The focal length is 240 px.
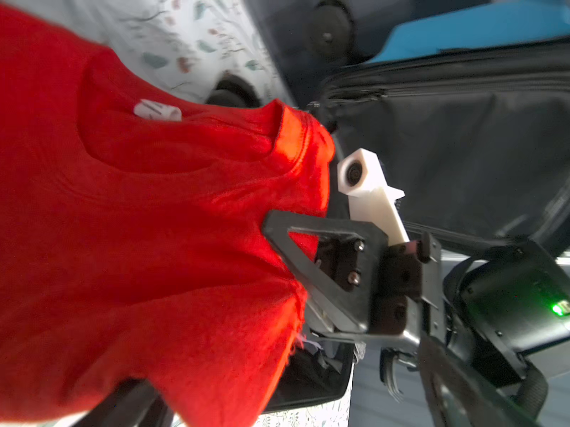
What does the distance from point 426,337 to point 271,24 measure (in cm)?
51.1

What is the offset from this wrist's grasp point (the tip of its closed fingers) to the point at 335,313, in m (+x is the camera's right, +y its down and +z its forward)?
(0.022, 0.000, 0.035)

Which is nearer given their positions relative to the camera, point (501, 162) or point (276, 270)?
point (276, 270)

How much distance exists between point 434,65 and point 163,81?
27.9cm

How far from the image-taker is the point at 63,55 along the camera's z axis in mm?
182

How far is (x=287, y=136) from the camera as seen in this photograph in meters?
0.187

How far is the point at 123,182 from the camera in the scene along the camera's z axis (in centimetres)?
17.0

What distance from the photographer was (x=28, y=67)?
17.0cm

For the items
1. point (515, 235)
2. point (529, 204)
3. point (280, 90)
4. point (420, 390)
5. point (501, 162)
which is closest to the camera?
point (501, 162)

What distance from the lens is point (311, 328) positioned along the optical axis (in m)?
0.168

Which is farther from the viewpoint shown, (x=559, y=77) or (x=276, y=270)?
(x=559, y=77)

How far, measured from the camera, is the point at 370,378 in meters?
0.771

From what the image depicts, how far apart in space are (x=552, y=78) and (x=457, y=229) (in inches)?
11.40

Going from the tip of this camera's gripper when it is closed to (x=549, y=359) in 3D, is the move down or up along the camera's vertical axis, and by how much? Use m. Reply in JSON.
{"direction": "down", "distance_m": 0.038}

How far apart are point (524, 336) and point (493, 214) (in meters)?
0.265

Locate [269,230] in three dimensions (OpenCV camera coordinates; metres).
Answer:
(-0.008, 0.008, 0.126)

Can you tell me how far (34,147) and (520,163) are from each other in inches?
17.31

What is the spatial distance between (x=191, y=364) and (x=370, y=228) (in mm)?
118

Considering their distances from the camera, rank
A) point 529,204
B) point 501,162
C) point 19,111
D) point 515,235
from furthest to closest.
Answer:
point 515,235 > point 529,204 > point 501,162 > point 19,111

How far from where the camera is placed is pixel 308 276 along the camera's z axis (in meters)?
0.124

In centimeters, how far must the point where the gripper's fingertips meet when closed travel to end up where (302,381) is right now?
38.2

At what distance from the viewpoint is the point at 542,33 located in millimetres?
179

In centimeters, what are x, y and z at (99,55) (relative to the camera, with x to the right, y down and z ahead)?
(-14.5, -11.7, 20.1)

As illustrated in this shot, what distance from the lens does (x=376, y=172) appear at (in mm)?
195

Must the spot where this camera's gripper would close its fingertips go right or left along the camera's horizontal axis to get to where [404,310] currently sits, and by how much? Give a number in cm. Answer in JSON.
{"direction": "right", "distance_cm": 5.8}

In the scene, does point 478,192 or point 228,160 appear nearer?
point 228,160

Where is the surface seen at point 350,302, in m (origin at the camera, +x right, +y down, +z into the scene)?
(0.036, 0.046, 0.128)
